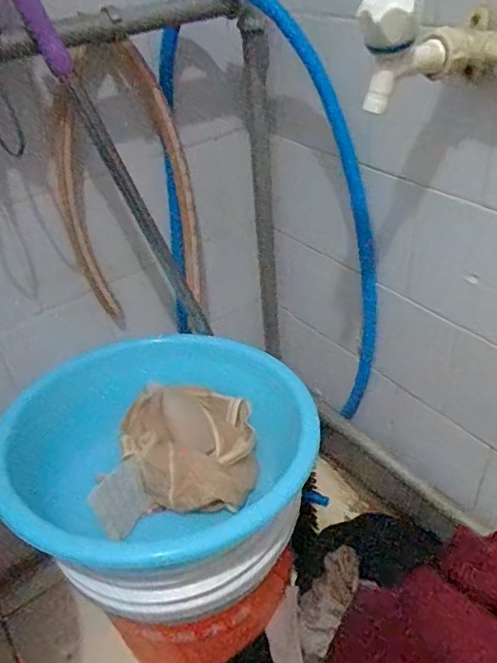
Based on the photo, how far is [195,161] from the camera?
0.761m

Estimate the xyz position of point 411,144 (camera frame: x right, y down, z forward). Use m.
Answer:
(0.171, -0.196, 0.567)

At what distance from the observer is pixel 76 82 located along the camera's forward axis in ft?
1.892

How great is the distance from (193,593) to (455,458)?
39.5cm

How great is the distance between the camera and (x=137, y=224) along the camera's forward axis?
744 millimetres

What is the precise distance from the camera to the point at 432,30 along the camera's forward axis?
0.431 m

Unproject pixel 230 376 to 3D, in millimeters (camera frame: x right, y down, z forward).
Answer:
(-24, 61, 733)

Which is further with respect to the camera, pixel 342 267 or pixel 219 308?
pixel 219 308

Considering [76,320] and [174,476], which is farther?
[76,320]

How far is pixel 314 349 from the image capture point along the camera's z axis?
932 mm

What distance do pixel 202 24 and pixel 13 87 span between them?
252mm

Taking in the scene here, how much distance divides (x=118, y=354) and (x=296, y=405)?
9.98 inches

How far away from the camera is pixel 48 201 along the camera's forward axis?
2.171 ft

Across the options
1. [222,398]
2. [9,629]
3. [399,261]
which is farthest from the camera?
[9,629]

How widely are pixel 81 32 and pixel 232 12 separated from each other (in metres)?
0.178

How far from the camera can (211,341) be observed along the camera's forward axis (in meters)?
0.744

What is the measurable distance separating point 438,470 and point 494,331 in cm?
26.4

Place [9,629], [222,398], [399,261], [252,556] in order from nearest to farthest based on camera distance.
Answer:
[252,556] < [399,261] < [222,398] < [9,629]

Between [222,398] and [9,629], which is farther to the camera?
[9,629]

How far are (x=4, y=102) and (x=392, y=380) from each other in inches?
23.64

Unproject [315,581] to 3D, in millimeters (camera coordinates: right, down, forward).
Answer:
(93, 346, 752)

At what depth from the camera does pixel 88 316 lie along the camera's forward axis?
0.767 meters

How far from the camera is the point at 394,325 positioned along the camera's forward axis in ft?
2.345
